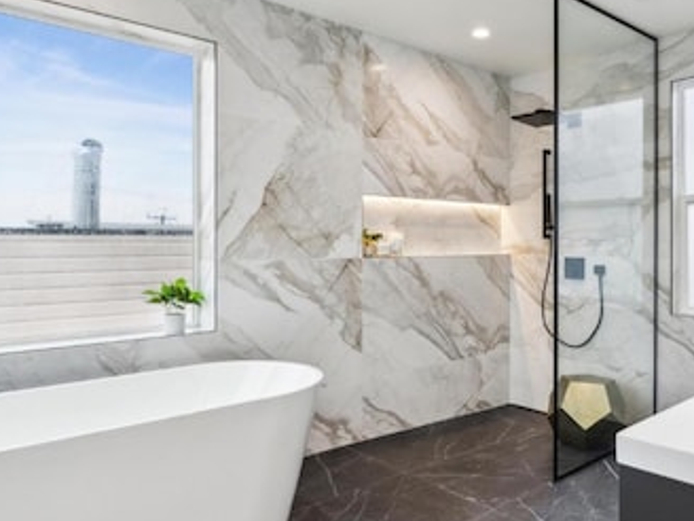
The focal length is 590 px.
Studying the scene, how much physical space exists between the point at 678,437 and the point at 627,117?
266 centimetres

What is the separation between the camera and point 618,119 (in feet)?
10.1

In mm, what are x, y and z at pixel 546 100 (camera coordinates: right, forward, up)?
(1490, 4174, 1181)

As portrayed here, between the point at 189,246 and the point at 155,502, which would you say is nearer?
the point at 155,502

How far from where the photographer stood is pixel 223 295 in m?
3.11

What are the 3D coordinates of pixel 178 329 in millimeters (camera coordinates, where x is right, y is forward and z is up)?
(-777, 2983, -326)

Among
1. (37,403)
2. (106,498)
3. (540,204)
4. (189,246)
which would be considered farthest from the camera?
(540,204)

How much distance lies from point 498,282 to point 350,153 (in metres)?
1.55

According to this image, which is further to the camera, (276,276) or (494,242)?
(494,242)

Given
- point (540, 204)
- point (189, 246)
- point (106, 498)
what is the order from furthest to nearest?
1. point (540, 204)
2. point (189, 246)
3. point (106, 498)

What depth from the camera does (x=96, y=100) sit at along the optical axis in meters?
2.98

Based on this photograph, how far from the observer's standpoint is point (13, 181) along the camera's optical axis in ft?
9.19

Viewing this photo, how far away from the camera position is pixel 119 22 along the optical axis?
288cm

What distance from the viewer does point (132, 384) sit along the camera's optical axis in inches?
109

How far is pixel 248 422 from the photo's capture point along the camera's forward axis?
2232 mm

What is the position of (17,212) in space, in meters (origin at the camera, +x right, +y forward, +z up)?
(-1.40, 2.81, 0.21)

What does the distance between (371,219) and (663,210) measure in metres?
1.83

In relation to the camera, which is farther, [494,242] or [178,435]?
[494,242]

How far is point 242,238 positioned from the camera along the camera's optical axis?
317cm

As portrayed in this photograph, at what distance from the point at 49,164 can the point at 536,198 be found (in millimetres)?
3054

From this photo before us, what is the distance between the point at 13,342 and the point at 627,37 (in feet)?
11.3

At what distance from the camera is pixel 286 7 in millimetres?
3277

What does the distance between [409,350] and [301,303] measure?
86 centimetres
